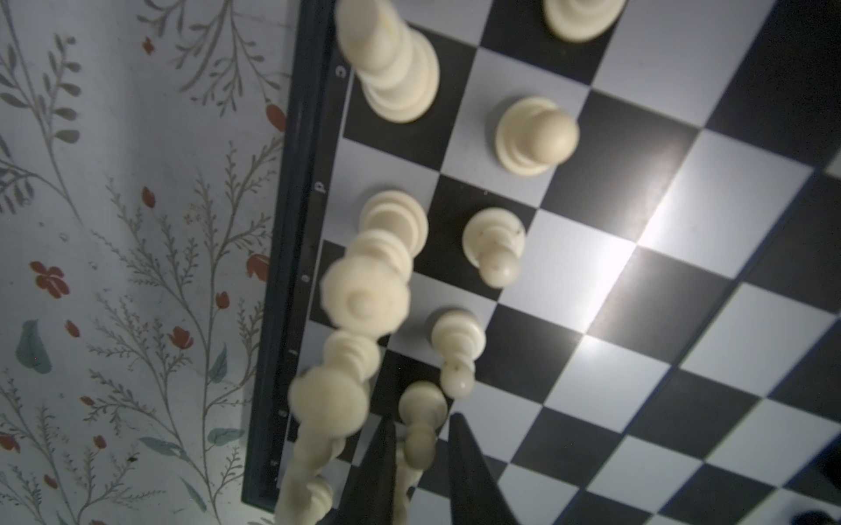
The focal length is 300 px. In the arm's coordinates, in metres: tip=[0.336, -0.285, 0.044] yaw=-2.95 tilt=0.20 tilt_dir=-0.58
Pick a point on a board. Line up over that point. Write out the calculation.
Board: at (652, 405)
Spot straight below the gripper: (418, 433)
Error right in the image ~ 0.073 m
Error up in the image ~ 0.009 m
Image right, in the arm's axes = (cos(yaw), sin(yaw)) = (cos(-2.95), sin(-2.95)) = (-0.982, -0.190)
Image up, in the arm's axes = (-sin(yaw), cos(yaw)) = (0.190, -0.982)
Move = error right * image right + error up * image up = 0.073 * (-0.982, -0.190) + 0.009 * (0.190, -0.982) = (-0.070, -0.023) m
Goal = tip + move = (0.336, -0.285) + (-0.070, -0.023) = (0.266, -0.308) m
Distance to move = sqrt((-0.070)**2 + (-0.023)**2) = 0.074 m
Already lined up (within 0.02 m)? 0.074 >= 0.02, so no
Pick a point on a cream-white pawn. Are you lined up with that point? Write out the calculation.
Cream-white pawn: at (500, 270)
Spot straight below the gripper: (418, 433)
Error right in the image ~ 0.019 m
Error up in the image ~ 0.058 m
Image right, in the arm's axes = (cos(yaw), sin(yaw)) = (cos(-2.95), sin(-2.95)) = (-0.982, -0.190)
Image up, in the arm's axes = (-sin(yaw), cos(yaw)) = (0.190, -0.982)
Move = error right * image right + error up * image up = 0.019 * (-0.982, -0.190) + 0.058 * (0.190, -0.982) = (-0.008, -0.061) m
Goal = tip + move = (0.336, -0.285) + (-0.008, -0.061) = (0.328, -0.346) m
Distance to move = sqrt((-0.008)**2 + (-0.061)**2) = 0.062 m
Lined up (within 0.02 m)? 0.062 >= 0.02, so no
